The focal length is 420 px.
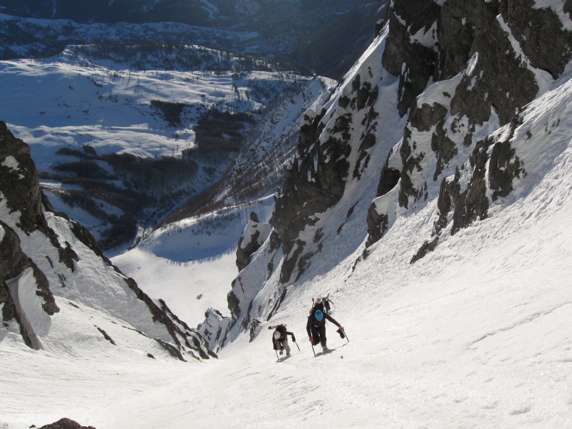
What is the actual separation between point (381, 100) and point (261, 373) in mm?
32981

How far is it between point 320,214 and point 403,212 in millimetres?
16345

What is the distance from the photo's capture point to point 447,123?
1050 inches

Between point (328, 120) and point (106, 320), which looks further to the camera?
point (328, 120)

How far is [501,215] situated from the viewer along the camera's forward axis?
642 inches

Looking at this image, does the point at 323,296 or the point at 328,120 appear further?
the point at 328,120

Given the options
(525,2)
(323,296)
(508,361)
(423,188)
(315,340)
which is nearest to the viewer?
(508,361)

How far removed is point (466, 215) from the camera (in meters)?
19.0

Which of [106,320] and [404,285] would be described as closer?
[404,285]

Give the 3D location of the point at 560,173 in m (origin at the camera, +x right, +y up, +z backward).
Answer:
(9.01, 1.35, -13.93)

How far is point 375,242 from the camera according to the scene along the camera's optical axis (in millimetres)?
29875

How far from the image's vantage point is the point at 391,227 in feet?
95.0

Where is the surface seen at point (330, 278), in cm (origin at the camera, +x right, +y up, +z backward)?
(377, -536, -3559)

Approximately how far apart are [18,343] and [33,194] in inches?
661

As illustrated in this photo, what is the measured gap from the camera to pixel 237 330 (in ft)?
181

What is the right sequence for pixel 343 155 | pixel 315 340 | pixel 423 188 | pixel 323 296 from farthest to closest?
pixel 343 155 > pixel 323 296 > pixel 423 188 > pixel 315 340

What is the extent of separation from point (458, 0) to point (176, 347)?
32281 millimetres

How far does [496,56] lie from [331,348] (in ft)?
62.5

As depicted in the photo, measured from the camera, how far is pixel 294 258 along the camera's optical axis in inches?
1799

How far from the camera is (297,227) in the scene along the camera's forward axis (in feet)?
152

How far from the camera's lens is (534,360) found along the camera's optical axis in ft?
19.0

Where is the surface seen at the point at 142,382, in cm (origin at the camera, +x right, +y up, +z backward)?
(-623, -729, -1838)

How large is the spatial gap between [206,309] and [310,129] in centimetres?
4175
